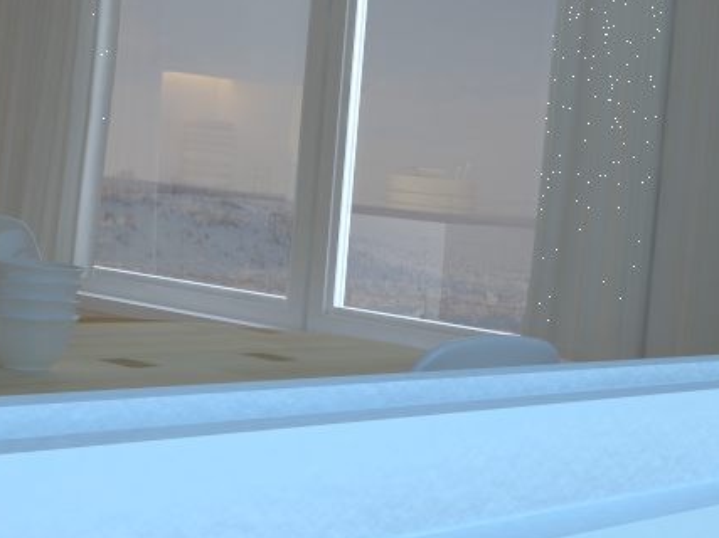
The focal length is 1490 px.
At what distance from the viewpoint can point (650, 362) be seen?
536 mm

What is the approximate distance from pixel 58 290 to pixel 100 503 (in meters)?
1.95

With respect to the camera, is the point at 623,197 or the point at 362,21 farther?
the point at 362,21

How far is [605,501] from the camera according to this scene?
16.9 inches

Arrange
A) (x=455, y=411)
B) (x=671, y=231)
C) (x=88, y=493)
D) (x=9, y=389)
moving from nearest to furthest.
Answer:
(x=88, y=493), (x=455, y=411), (x=9, y=389), (x=671, y=231)

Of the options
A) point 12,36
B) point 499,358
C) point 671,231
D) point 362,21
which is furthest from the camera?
point 12,36

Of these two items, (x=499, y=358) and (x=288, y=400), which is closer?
(x=288, y=400)

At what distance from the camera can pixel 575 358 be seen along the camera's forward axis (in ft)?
13.3

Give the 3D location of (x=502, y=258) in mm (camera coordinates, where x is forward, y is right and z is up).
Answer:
(4492, 421, 37)

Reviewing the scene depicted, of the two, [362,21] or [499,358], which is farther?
[362,21]

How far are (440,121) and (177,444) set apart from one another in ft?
14.4

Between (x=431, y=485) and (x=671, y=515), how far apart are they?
0.28 ft

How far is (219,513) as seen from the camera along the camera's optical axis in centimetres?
31

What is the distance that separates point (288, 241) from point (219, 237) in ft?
1.09

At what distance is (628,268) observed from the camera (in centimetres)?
398

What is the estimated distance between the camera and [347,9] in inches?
191

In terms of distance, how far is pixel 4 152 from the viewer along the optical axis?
227 inches

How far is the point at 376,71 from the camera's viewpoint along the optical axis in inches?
189

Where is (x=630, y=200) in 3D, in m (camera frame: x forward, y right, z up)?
(3.97, 0.71, 0.18)

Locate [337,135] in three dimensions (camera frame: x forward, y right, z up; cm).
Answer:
(488, -7, 44)

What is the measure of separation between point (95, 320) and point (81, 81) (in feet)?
8.85

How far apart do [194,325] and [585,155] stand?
1454mm

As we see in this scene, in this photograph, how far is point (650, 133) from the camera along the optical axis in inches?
155
